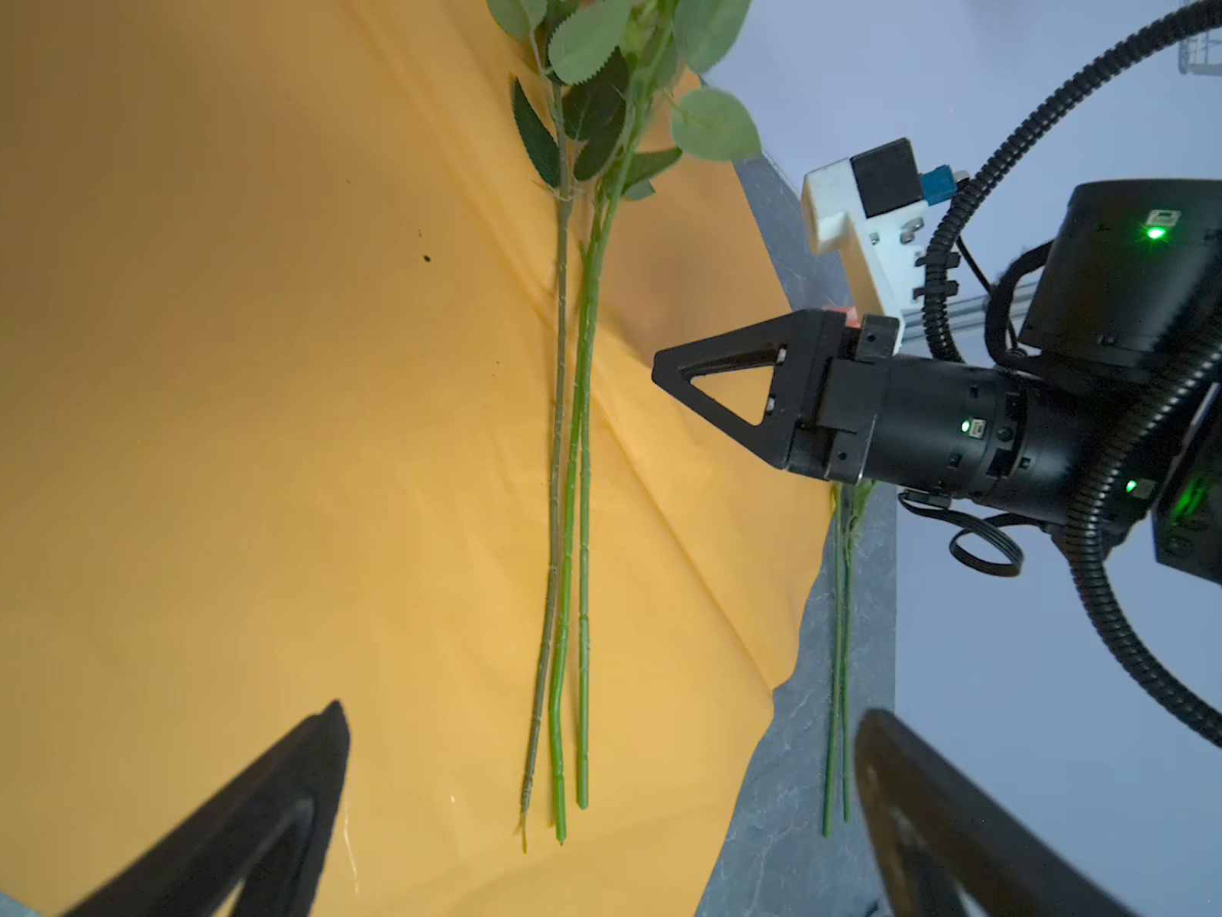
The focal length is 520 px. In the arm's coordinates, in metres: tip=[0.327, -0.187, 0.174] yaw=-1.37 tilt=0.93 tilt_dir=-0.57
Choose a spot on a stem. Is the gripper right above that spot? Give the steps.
Stem: at (554, 103)
Where the gripper would land: (310, 632)
Gap right in the picture ≈ 0.100 m
Gap up in the picture ≈ 0.260 m
Picture right, in the arm's axes = (cos(yaw), sin(yaw)) = (cos(-1.37), sin(-1.37)) = (0.199, -0.980)
Picture up, in the arm's axes = (-sin(yaw), cos(yaw)) = (0.980, 0.199)
Move = gap right × picture right + gap up × picture up = 0.100 × (0.199, -0.980) + 0.260 × (0.980, 0.199) = (0.275, -0.046) m
Goal = tip + move = (0.327, -0.187) + (0.275, -0.046) = (0.602, -0.233) m
Distance to move = √(0.275² + (-0.046)²) = 0.279 m
Lined up (within 0.02 m)? 0.279 ≥ 0.02, so no
